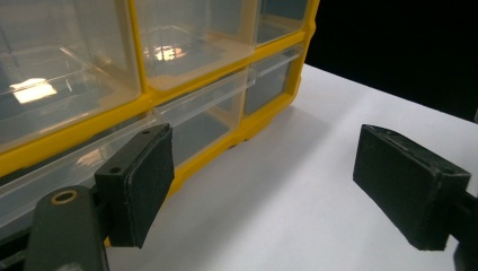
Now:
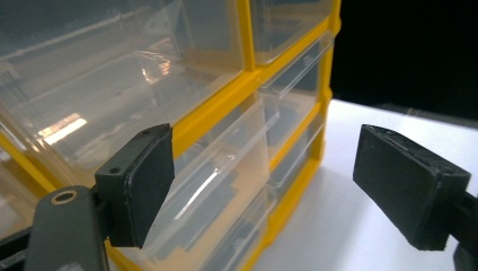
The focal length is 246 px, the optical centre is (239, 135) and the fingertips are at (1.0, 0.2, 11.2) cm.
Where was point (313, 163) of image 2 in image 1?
[287, 96]
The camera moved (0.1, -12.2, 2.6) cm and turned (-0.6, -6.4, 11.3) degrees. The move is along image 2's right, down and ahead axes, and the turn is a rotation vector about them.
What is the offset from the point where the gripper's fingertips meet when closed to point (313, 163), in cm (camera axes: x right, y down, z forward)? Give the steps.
Same point in image 1: (287, 96)
Lens distortion: small
With the camera's turn undone = (287, 96) rotated by (0.6, 6.4, -11.3) degrees = (307, 81)
Disparity in y = 81 - 163 = -82 px
Pixels from centre = 81 - 135 = -54 px
Depth = (focal length · move down - pixels from centre · move ahead) / disparity = (246 · (-12.2) - (-54) · 2.6) / (-82) = (-3001.2 - (-140.4)) / (-82) = -2860.8 / (-82) = 34.9 cm
Right of the camera ≈ 10.7 cm
Down from the camera ≈ 3.9 cm
From the fingertips = (right, down, depth) - fingertips = (10.7, 3.9, 34.9) - (1.0, 0.2, 11.2) = (9.7, 3.7, 23.7) cm
If I closed now, would that point be between the fingertips? no
